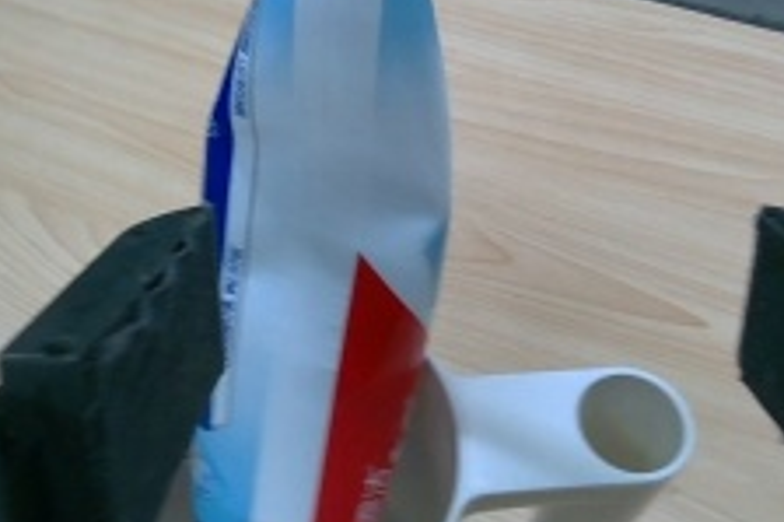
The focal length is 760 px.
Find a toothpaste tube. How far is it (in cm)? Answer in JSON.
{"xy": [330, 124], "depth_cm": 10.3}
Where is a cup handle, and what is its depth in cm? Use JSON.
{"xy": [575, 439], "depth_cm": 13.5}
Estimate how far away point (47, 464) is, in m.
0.06
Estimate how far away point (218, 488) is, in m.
0.14
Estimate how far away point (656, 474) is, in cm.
13.1
